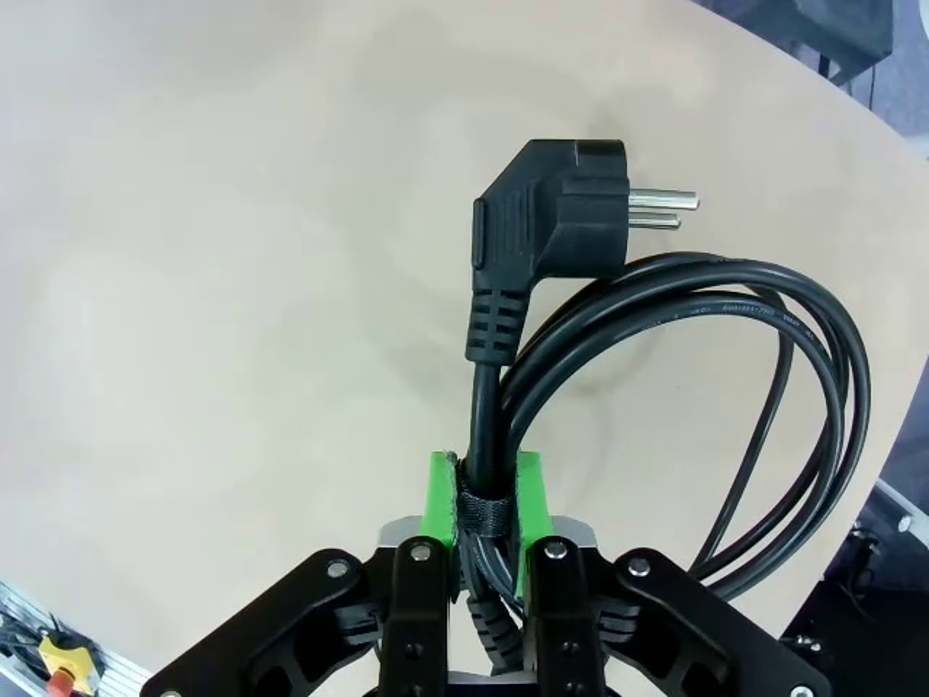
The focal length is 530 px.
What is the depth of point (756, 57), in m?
0.226
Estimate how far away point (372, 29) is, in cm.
23.4
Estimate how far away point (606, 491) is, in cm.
28.9
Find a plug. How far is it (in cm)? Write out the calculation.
Position in the image: (553, 218)
Edges: (497, 178), (581, 277)
Apparent span = sqrt((581 - 497)^2 + (277 - 178)^2) = 130 px
Physical span: about 3.0 cm
Depth = focal length * physical span / apparent span = 530 * 3.0 / 130 = 12.2 cm
